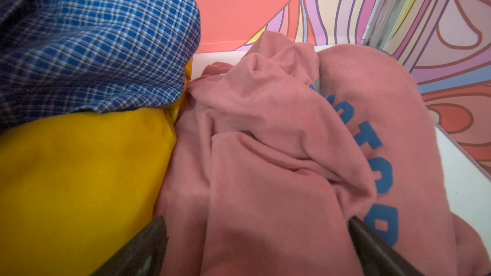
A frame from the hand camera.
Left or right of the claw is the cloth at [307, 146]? right
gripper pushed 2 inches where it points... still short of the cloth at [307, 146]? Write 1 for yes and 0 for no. 0
